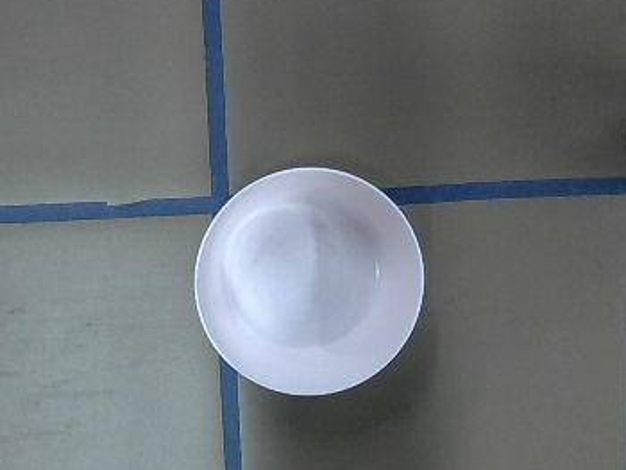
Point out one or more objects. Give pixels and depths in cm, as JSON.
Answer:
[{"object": "pink bowl", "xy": [308, 283], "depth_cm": 47.5}]

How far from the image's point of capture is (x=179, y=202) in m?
0.468

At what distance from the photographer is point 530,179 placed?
0.484m

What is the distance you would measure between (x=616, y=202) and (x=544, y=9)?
4.58 inches

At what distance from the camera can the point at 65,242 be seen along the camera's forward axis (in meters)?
0.464

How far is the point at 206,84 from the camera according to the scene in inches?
18.33

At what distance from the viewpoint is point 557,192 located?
48.6cm

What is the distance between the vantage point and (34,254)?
46.3cm

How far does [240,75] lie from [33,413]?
0.227 metres

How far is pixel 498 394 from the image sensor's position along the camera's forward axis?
49.1 cm

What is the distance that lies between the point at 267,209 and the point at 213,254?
0.040 m

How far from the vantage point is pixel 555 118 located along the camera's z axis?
483 millimetres

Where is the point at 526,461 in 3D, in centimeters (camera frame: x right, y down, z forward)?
(12.7, 13.5, 49.4)

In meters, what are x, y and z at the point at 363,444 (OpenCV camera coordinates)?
(0.030, 0.124, 0.486)

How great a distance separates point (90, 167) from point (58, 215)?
0.033 m
